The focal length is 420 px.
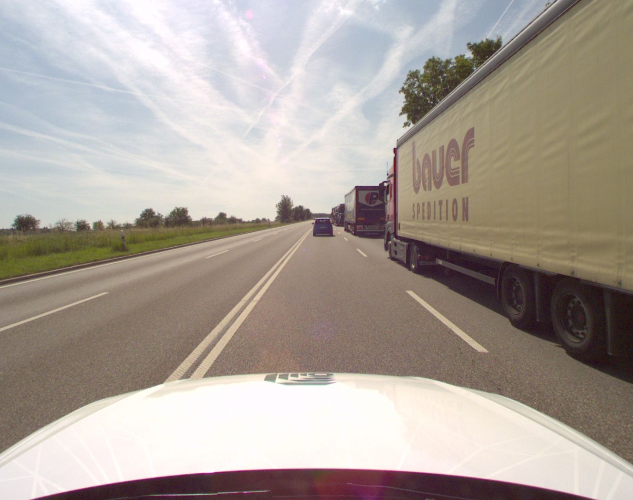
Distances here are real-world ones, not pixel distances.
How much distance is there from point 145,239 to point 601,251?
2362cm

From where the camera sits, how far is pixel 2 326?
616cm

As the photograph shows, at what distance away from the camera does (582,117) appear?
4345 millimetres

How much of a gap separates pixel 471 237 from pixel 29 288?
9.62 m

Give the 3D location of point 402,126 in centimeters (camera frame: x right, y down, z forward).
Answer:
(521, -751, 2568)

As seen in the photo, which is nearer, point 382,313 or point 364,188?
point 382,313

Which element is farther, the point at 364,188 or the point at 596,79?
the point at 364,188

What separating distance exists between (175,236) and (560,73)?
1082 inches

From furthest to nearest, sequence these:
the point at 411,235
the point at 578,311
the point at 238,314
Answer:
the point at 411,235
the point at 238,314
the point at 578,311

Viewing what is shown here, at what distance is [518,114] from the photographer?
220 inches

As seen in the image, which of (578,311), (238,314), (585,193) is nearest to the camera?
(585,193)

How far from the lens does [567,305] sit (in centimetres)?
500

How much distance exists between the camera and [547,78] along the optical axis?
4.89 m

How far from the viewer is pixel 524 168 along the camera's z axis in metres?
5.54

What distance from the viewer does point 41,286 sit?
397 inches

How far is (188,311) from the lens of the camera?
7.11 metres

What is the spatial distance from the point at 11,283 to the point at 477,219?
11050 mm

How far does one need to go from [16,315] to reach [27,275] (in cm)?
530

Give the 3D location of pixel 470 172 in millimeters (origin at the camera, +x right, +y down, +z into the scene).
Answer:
(2638, -1351, 7409)

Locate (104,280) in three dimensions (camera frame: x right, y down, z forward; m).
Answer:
(-5.55, 0.77, 10.83)

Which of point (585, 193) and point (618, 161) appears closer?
point (618, 161)

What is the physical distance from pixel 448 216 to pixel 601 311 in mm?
4430

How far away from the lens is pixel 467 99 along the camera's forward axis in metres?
7.35
